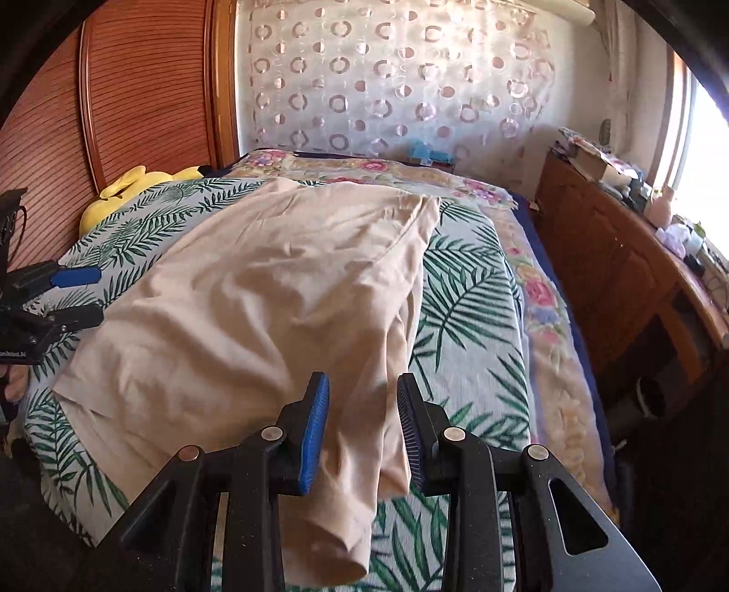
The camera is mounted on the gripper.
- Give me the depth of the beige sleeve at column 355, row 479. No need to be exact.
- Maybe 11 cm.
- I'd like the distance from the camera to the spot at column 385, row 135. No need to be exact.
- Roughly 171 cm from the viewpoint.
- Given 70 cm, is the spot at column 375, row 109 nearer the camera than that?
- no
